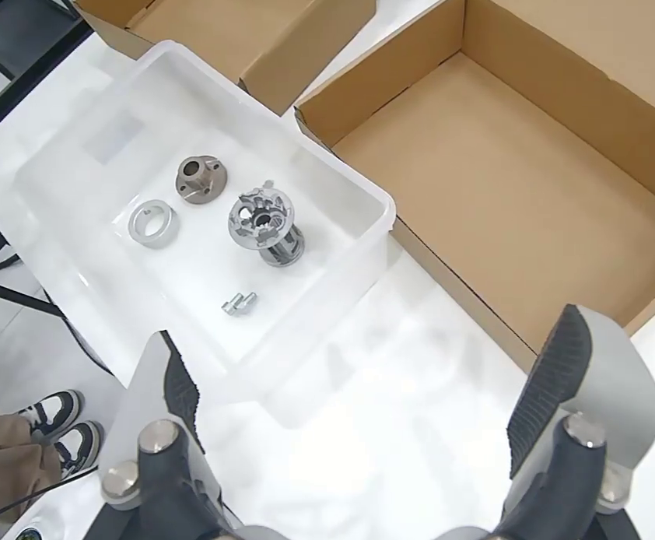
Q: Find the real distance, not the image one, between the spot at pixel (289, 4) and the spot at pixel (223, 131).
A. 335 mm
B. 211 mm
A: B.
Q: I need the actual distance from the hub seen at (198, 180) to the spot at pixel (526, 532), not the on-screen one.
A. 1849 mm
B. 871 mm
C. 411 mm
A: C.
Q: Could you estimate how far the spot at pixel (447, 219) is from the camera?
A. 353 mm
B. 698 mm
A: A.
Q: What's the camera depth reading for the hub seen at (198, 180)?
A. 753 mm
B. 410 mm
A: B.
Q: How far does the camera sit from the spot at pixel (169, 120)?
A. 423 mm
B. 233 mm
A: A.
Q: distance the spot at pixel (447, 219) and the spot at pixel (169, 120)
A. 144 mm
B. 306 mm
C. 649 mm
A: B.
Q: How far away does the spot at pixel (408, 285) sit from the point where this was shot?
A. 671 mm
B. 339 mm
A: B.
